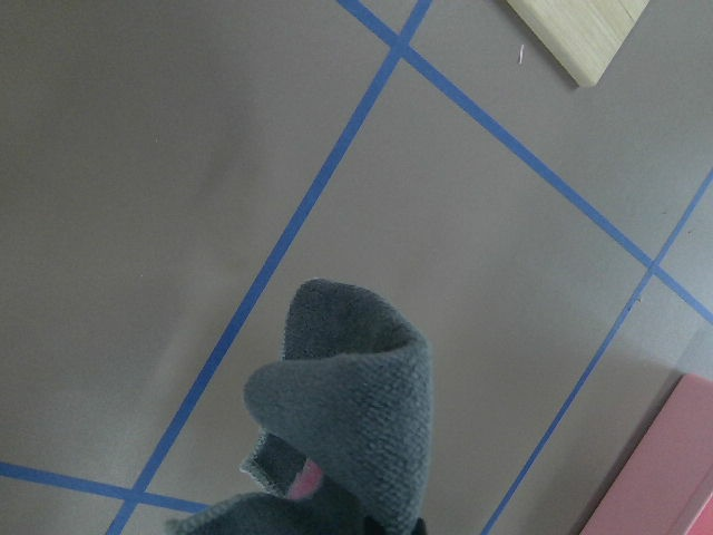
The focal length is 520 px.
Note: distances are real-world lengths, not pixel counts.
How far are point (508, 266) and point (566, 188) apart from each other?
0.09 metres

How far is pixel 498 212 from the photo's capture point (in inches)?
18.10

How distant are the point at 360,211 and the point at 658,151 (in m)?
0.33

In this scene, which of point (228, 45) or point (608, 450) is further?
point (608, 450)

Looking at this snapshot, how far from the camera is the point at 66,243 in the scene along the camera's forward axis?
0.33 m

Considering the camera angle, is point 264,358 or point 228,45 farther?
point 264,358

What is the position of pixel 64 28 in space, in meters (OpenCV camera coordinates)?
(-0.166, -0.137, 0.292)

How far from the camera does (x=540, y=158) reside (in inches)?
18.15

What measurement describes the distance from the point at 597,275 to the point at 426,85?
0.29 m

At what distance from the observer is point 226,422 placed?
41.1cm

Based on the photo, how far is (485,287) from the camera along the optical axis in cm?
48.0

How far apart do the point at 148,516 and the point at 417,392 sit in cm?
35.4

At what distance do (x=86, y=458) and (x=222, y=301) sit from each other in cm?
14.9

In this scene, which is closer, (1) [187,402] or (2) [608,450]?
(1) [187,402]

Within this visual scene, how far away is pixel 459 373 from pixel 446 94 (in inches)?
10.14

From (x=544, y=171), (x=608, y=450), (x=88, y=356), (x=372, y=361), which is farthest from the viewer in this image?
(x=608, y=450)

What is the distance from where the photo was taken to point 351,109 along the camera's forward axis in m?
0.38

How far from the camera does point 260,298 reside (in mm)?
391

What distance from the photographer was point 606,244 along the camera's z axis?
53.0cm

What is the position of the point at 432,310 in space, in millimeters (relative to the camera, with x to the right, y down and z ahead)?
(68, 36, 463)

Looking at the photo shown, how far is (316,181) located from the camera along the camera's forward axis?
381 millimetres

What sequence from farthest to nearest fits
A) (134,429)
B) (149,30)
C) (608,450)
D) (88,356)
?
(608,450), (134,429), (88,356), (149,30)

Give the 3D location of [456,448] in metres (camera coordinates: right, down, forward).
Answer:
(0.101, 0.182, 0.530)
